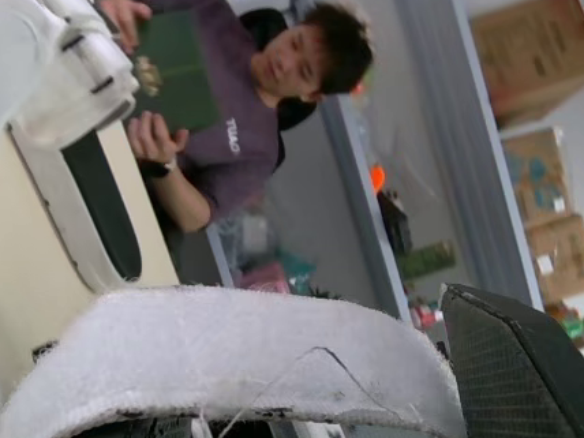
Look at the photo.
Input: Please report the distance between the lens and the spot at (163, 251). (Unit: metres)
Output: About 0.571 metres
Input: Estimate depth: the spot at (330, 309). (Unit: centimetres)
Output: About 8.7 centimetres
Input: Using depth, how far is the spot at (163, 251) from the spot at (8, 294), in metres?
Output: About 0.304 metres
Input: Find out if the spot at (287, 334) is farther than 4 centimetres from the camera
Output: Yes
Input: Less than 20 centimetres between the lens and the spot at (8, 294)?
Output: No
